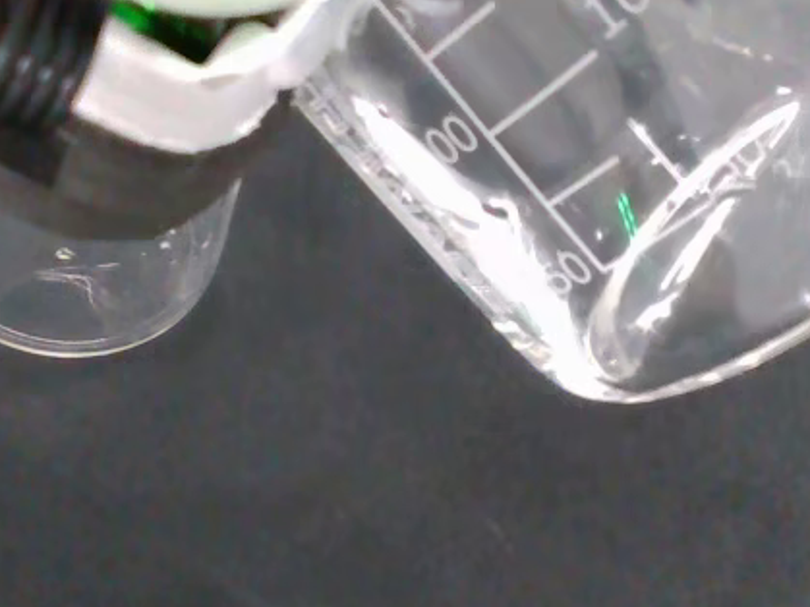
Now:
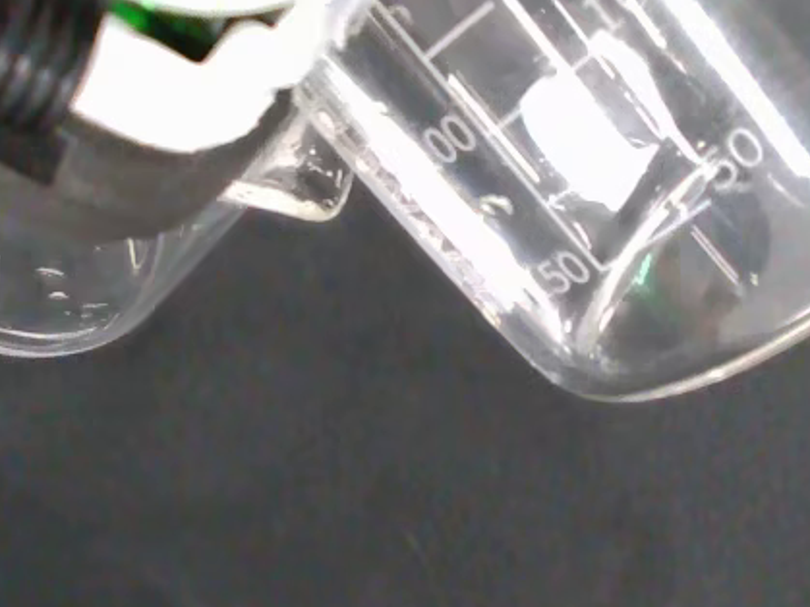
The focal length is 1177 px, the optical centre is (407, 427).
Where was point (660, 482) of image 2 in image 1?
[781, 459]
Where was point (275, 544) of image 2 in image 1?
[339, 534]
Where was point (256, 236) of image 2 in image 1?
[304, 233]
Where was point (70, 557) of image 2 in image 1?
[120, 552]
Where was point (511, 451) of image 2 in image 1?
[600, 432]
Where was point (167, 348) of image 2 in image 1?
[215, 344]
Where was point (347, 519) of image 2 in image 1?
[417, 507]
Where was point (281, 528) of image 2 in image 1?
[345, 518]
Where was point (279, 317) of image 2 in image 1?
[332, 309]
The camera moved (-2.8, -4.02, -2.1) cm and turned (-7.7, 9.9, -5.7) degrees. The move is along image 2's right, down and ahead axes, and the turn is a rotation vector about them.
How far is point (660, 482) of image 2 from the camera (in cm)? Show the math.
In image 1: (781, 459)
Lens distortion: small
With the camera's turn undone = (781, 459) rotated by (7.7, -9.9, 5.7) degrees = (571, 328)
Shift in y = 328 - 482 = -154 px
Pixels from centre = 328 - 427 = -99 px
Depth = (focal length * move down - pixels from centre * move ahead) / shift = (1177 * (-4.02) - (-99) * (-2.1)) / (-154) = (-4731.54 - 207.9) / (-154) = -4939.44 / (-154) = 32.1 cm
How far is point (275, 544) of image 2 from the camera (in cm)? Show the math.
In image 1: (339, 534)
Lens distortion: small
With the camera's turn undone = (339, 534) rotated by (7.7, -9.9, 5.7) degrees = (129, 358)
Shift in y = 358 - 544 = -186 px
Pixels from centre = 358 - 427 = -69 px
Depth = (focal length * move down - pixels from centre * move ahead) / shift = (1177 * (-4.02) - (-69) * (-2.1)) / (-186) = (-4731.54 - 144.9) / (-186) = -4876.44 / (-186) = 26.2 cm
